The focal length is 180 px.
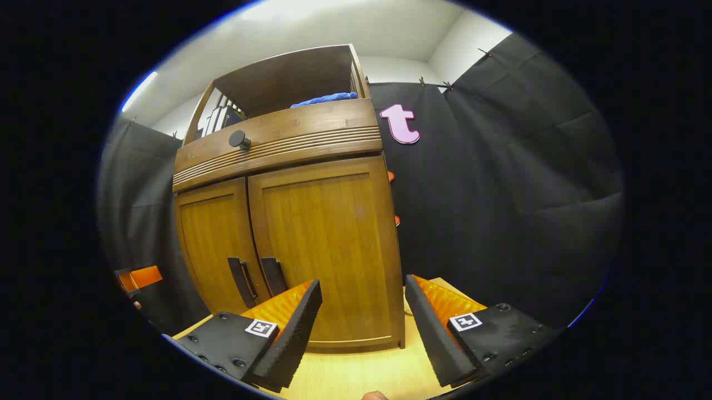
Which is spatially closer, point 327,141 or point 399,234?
point 327,141

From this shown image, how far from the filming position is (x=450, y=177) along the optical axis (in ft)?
3.049

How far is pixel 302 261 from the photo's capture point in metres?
0.311

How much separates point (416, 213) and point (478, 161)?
1.756 ft

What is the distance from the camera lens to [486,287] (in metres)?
0.740

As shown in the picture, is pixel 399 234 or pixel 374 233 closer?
pixel 374 233

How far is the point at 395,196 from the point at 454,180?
374 mm

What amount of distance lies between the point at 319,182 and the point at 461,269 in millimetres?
1035

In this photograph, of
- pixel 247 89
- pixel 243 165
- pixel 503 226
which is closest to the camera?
pixel 243 165

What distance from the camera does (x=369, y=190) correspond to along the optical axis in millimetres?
316

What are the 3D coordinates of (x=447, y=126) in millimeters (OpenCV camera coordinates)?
(589, -579, 951)

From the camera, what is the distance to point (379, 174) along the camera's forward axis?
1.041 ft

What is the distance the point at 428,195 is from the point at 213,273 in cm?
102.3

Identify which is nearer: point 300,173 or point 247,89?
point 300,173

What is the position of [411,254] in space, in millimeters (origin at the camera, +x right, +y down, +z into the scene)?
(312, 321, 946)

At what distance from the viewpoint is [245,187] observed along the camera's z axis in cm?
31.3

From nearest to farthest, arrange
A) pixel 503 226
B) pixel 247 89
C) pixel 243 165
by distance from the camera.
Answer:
1. pixel 243 165
2. pixel 247 89
3. pixel 503 226

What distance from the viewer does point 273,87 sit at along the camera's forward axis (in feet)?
1.739

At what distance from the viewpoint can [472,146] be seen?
2.893 ft

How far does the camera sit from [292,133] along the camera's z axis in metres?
0.321

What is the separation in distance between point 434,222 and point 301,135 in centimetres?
86.5

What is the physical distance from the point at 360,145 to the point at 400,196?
0.689m

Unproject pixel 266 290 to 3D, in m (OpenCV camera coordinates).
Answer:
(-0.199, 0.215, 0.312)
